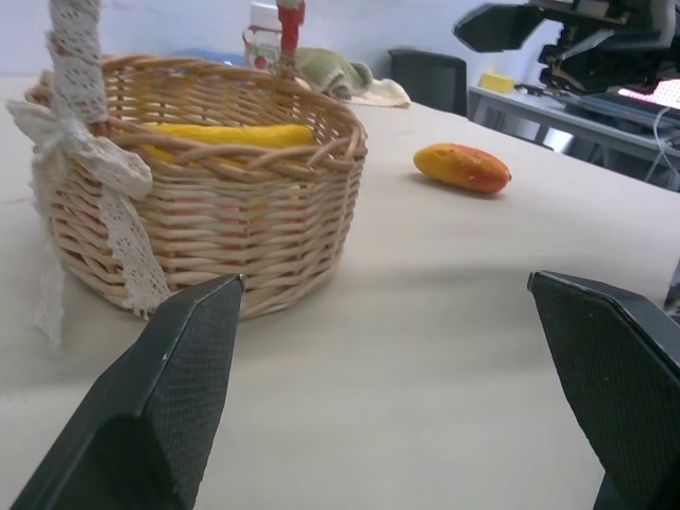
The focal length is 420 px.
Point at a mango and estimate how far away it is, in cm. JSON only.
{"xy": [462, 168], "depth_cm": 45.8}
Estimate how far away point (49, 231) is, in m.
0.207
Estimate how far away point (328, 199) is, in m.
0.219
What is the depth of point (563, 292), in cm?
8.7
